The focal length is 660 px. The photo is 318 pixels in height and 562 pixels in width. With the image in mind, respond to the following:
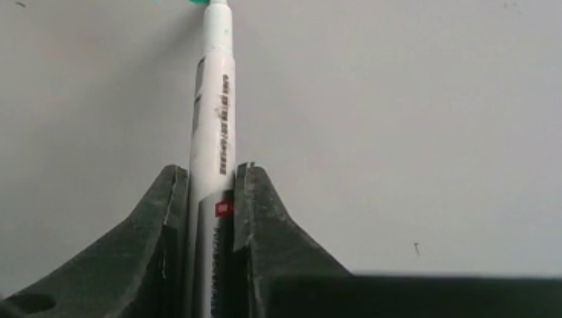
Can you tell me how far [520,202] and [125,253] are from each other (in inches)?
9.14

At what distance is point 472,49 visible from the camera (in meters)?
0.22

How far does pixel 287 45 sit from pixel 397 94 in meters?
0.05

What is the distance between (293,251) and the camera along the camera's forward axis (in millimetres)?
94

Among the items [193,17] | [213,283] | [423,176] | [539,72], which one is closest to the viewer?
[213,283]

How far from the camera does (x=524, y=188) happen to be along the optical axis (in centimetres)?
28.3

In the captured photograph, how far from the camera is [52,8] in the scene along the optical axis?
0.19m

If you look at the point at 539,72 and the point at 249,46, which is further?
the point at 539,72

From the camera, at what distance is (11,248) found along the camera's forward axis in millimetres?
259

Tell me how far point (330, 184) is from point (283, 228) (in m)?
0.16

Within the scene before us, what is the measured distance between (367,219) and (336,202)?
19 millimetres

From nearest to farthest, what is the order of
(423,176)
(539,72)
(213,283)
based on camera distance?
(213,283) < (539,72) < (423,176)

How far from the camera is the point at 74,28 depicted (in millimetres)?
191

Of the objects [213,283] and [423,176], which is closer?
[213,283]

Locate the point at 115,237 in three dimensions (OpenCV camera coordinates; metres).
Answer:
(-0.025, 0.012, 0.100)

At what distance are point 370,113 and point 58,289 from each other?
0.17 m

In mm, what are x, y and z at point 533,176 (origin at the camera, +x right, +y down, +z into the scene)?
(103, 7, 278)

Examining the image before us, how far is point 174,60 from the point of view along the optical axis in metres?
0.21

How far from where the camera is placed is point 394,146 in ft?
0.83

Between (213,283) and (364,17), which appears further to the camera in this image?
(364,17)

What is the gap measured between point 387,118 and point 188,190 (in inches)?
4.87

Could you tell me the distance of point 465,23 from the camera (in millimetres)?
212

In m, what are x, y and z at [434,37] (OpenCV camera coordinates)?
(0.050, -0.039, 0.215)
